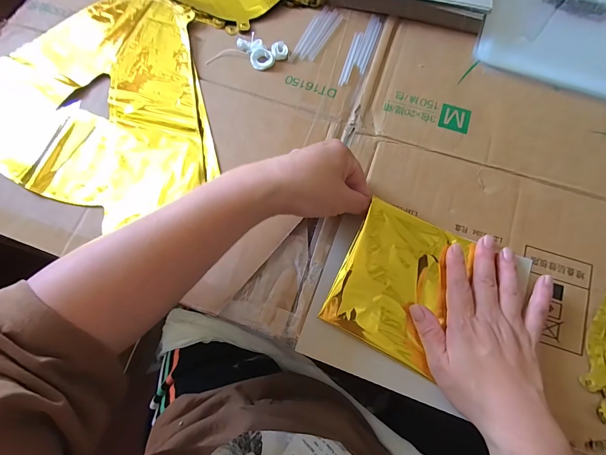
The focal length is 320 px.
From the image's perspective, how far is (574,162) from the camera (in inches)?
13.95

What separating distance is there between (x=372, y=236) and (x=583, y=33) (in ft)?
1.29

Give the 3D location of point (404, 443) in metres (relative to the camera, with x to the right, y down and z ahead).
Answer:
(0.141, 0.300, 0.442)

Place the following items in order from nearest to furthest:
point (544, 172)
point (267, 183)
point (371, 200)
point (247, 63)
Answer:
point (267, 183) < point (371, 200) < point (544, 172) < point (247, 63)

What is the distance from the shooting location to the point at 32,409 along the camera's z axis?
167mm

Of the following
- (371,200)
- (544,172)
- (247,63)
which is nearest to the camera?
(371,200)

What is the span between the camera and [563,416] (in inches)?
11.36

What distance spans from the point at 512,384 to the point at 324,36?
1.394 feet

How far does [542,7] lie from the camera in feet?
1.37

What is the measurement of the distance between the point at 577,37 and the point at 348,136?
1.063 ft

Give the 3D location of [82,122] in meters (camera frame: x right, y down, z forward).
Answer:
(-0.260, -0.123, 0.377)

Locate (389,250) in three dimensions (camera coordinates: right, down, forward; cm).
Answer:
(8.4, 2.3, 31.2)

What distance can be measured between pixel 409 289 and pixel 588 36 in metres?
0.40

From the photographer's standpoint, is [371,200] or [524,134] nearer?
[371,200]

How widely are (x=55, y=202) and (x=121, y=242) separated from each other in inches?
8.24

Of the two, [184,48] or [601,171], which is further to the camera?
[184,48]

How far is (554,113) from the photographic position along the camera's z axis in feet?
1.23

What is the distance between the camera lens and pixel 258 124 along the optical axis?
0.38 meters

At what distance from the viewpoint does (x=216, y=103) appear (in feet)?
1.28

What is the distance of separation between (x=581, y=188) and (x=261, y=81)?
379 mm

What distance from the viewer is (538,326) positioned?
11.03 inches

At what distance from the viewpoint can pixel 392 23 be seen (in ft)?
1.38
